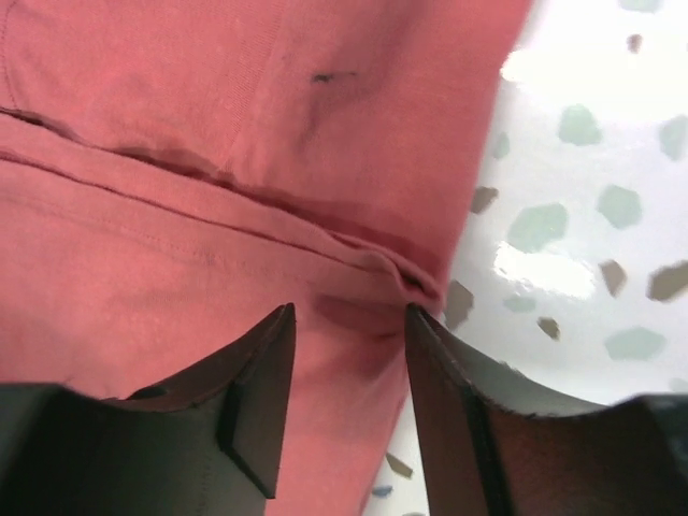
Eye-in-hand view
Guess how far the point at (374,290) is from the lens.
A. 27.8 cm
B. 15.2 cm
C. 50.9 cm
B
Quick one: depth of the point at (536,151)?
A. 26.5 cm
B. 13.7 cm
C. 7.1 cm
B
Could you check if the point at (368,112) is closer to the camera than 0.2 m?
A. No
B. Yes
B
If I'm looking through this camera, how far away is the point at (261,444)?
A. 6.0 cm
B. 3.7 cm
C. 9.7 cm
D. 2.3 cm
C
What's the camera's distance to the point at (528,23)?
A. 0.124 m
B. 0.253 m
A
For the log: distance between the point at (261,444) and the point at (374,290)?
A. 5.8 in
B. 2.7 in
B
